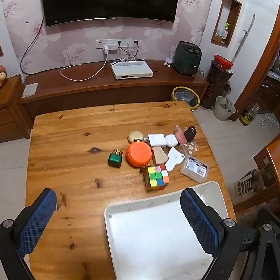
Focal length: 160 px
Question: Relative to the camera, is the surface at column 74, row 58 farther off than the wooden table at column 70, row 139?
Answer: yes

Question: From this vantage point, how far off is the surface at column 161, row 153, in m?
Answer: In camera coordinates, the surface at column 161, row 153 has a depth of 0.480 m.

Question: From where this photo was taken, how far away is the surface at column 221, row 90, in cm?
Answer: Measured from the camera, the surface at column 221, row 90 is 146.6 cm away.

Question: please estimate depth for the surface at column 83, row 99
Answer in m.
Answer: The depth of the surface at column 83, row 99 is 1.170 m.

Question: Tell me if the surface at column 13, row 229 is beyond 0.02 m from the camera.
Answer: yes

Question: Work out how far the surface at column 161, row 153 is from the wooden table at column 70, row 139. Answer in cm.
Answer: From the surface at column 161, row 153 to the wooden table at column 70, row 139 it is 29.8 cm.

